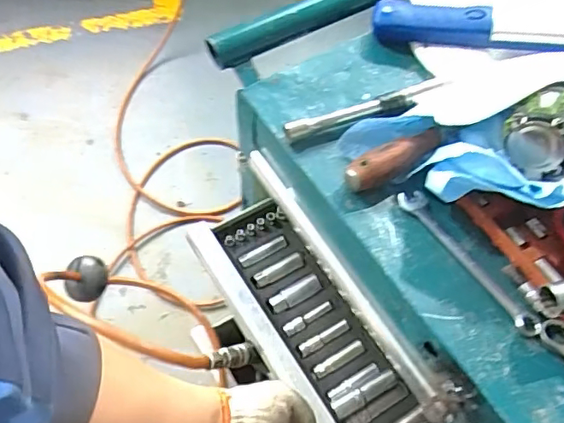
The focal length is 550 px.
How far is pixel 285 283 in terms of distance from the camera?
655 millimetres

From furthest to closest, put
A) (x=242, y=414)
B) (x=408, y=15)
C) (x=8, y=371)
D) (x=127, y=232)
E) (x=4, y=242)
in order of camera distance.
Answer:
(x=127, y=232) → (x=408, y=15) → (x=242, y=414) → (x=4, y=242) → (x=8, y=371)

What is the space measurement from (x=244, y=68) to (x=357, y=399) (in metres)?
0.380

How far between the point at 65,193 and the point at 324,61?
120.4cm

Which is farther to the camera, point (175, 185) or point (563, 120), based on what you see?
point (175, 185)

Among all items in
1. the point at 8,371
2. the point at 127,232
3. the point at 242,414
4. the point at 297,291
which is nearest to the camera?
the point at 8,371

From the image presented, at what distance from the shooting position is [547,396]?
427mm

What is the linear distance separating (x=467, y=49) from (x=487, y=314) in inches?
10.79

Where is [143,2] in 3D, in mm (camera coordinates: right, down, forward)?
(-425, -645, 1710)

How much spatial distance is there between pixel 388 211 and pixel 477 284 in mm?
103

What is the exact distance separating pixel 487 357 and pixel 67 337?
321 mm

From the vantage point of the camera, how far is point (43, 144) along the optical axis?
64.73 inches

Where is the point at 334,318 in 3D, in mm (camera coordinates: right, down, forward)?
(60, 122, 630)

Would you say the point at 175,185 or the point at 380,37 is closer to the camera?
the point at 380,37

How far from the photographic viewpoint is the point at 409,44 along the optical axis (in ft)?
1.913

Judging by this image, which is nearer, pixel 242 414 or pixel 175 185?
pixel 242 414

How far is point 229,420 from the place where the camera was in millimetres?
493

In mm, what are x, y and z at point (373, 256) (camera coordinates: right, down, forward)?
(82, 41, 496)

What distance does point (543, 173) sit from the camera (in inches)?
17.99

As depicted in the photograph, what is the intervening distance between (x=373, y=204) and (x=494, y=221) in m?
0.109

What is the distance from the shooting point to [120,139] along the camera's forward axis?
1.624m

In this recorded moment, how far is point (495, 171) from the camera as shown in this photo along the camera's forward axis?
0.462 metres

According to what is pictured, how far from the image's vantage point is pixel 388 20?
0.585 m
